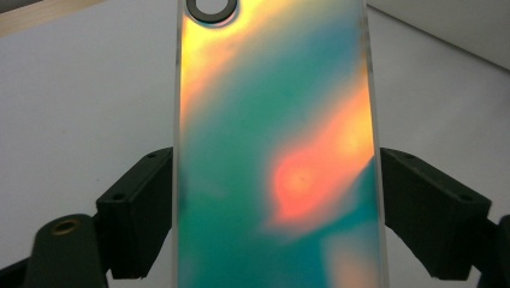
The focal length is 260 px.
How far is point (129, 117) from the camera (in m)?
0.212
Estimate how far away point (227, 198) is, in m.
0.079
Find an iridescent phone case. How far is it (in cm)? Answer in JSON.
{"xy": [280, 221], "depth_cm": 7.9}
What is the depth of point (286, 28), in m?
0.088
